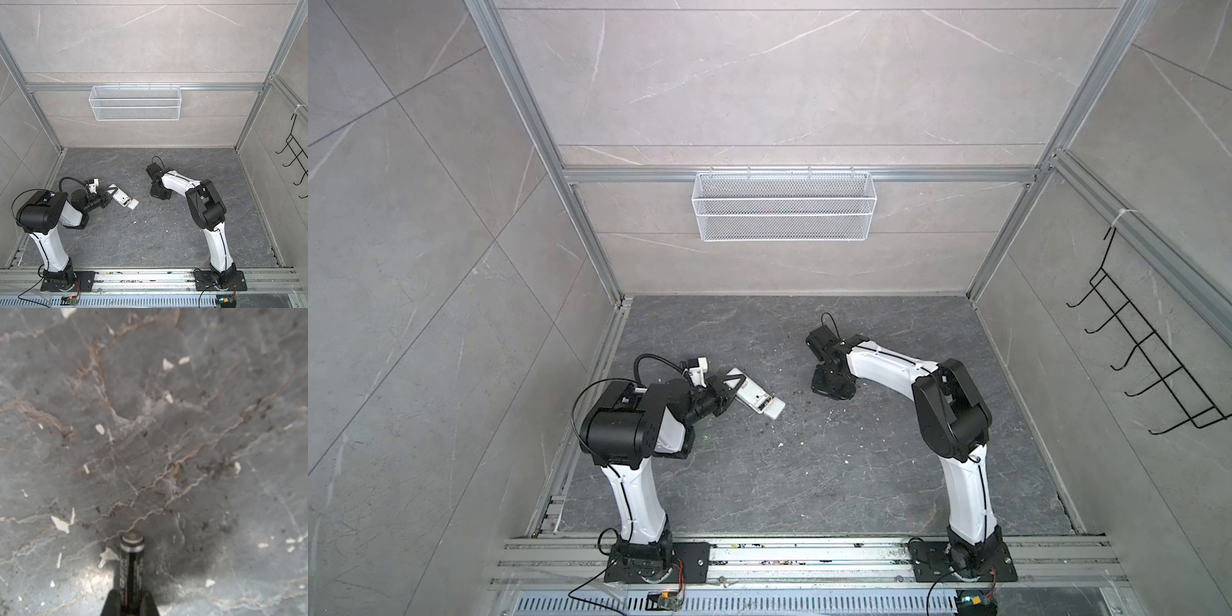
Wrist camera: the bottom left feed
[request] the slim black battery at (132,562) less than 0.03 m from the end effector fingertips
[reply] yes
